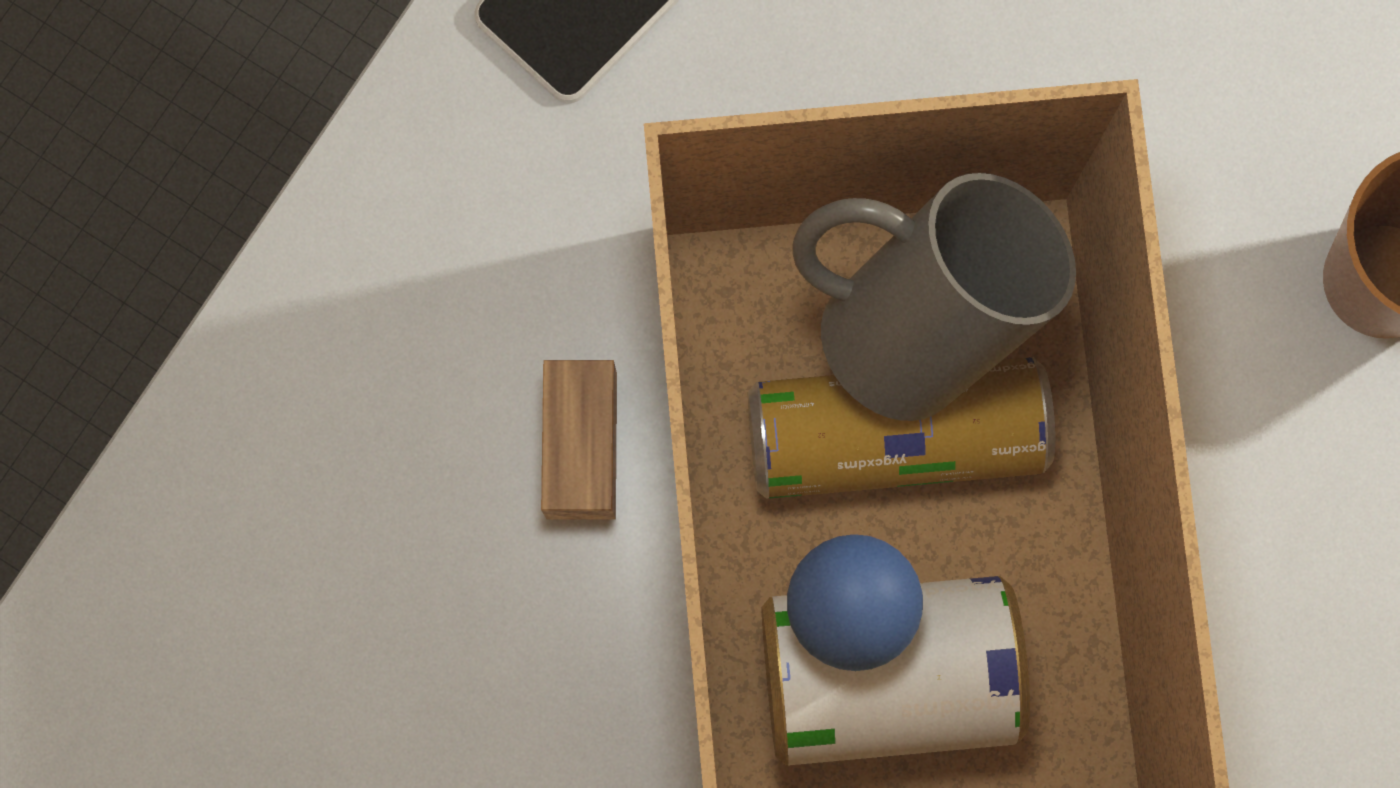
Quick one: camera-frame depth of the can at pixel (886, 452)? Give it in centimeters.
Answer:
103.0 cm
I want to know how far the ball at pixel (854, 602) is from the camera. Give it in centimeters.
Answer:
94.3 cm
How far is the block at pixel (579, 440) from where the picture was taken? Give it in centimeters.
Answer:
104.9 cm
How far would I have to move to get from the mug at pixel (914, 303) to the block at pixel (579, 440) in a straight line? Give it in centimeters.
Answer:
18.2 cm
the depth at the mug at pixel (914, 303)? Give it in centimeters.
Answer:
95.2 cm
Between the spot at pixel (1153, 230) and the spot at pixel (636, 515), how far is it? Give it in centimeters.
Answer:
28.7 cm
